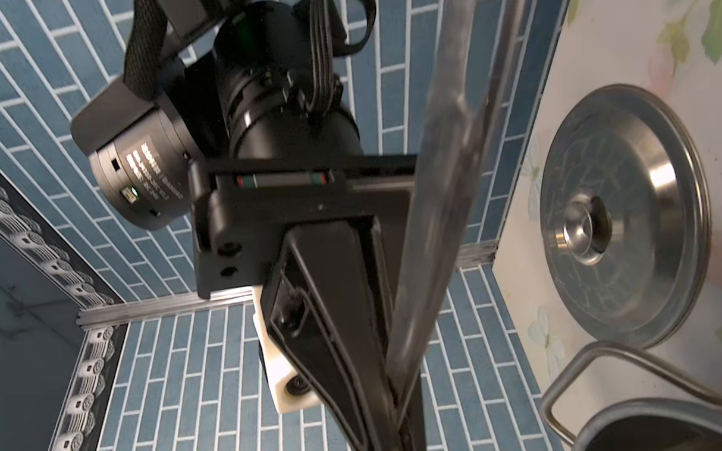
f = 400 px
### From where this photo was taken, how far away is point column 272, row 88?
15.5 centimetres

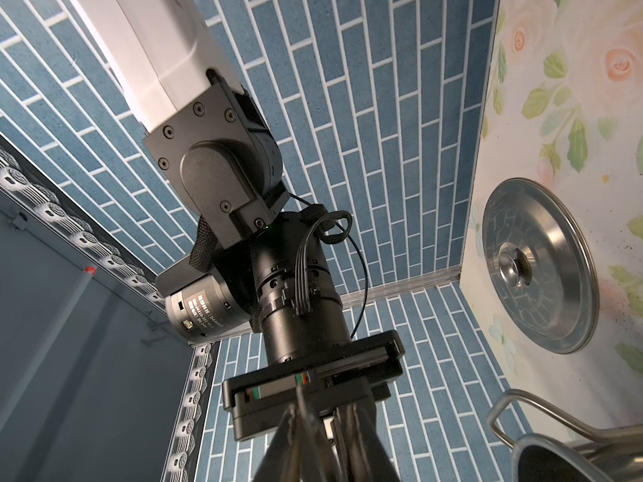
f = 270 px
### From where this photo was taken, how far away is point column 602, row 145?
27.3 centimetres

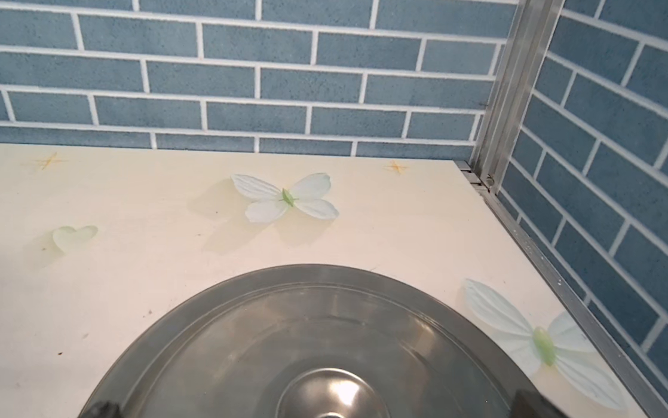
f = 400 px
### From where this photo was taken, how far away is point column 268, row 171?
45.1 centimetres

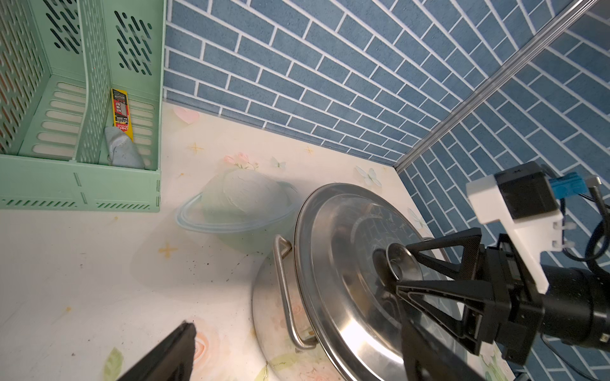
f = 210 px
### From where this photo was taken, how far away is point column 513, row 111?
64.3 centimetres

